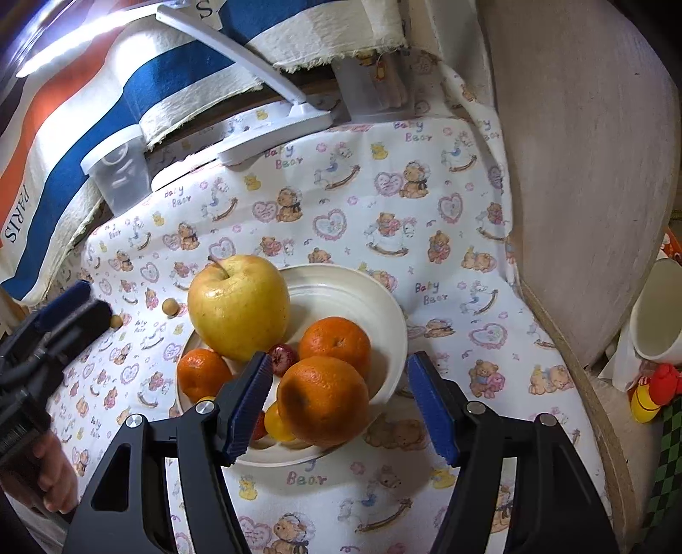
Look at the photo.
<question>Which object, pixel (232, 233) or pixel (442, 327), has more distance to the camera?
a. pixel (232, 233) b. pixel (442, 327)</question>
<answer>a</answer>
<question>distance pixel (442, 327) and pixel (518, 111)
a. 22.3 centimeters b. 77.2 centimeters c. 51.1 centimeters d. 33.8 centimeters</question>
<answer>a</answer>
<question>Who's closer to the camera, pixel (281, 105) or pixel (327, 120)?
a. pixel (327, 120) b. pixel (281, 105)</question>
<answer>a</answer>
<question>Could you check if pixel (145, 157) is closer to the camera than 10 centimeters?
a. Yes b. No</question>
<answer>b</answer>
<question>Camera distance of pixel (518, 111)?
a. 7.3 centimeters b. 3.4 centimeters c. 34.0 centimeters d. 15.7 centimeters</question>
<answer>d</answer>
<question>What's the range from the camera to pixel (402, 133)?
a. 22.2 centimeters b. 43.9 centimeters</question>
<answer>a</answer>
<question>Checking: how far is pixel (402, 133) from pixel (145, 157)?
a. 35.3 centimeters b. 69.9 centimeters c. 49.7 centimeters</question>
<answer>a</answer>
